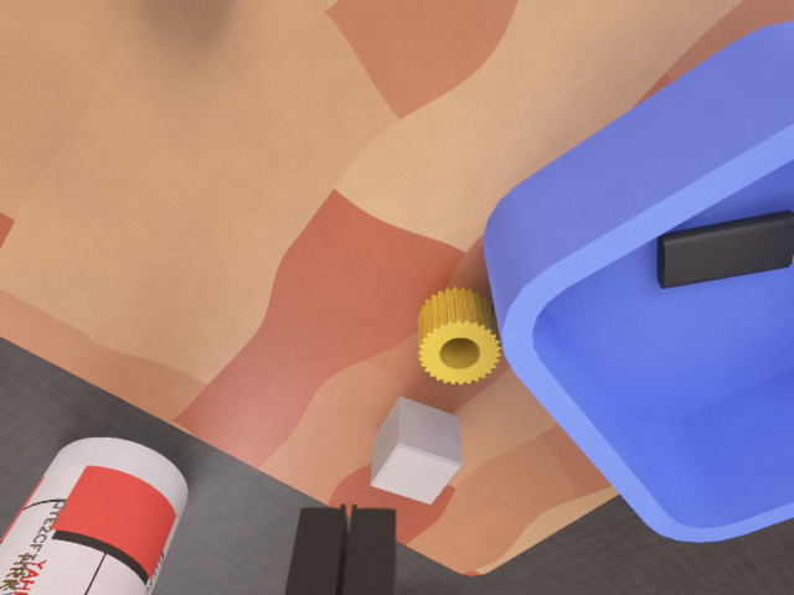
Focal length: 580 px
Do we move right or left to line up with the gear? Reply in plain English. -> The gear lies to the gripper's right.
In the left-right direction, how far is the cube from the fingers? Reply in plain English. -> Relative to the jaws, the side-to-side position of the cube is 1.3cm right.
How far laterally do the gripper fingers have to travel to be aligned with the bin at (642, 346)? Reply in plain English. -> The left/right displacement of the bin relative to the tool tip is 9.4cm right.
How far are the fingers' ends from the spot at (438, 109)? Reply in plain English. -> Measured at the fingertips, my distance to the spot at (438, 109) is 11.9cm.
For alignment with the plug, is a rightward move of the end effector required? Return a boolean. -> True
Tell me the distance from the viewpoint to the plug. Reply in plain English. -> The plug is at a depth of 17.8cm.
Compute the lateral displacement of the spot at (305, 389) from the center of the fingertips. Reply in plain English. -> Laterally, the spot at (305, 389) lies away from the gripper tips by 3.1cm left.
